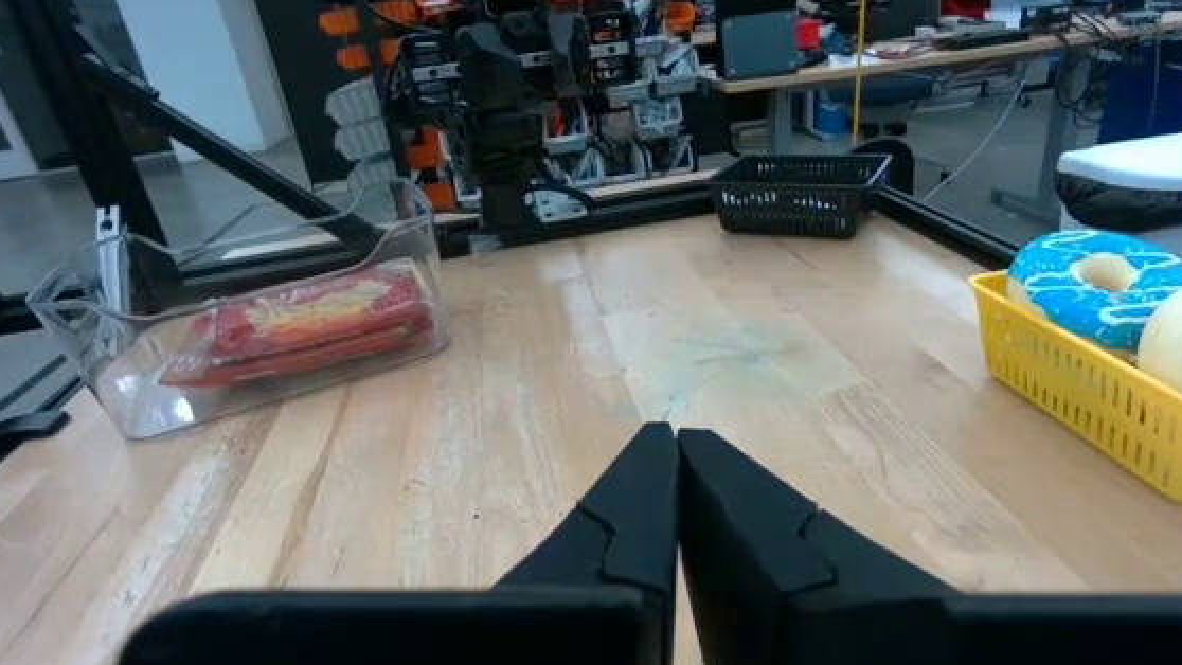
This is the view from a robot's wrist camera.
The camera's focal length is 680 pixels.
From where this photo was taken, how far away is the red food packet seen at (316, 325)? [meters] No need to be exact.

That's 0.48 meters.

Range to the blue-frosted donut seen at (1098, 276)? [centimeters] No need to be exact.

Roughly 34 centimeters.

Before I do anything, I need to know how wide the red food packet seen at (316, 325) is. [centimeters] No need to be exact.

Close to 6 centimeters.

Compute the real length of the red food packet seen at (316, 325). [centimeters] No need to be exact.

Approximately 17 centimeters.

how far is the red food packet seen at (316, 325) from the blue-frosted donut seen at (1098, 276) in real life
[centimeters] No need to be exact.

Close to 47 centimeters.

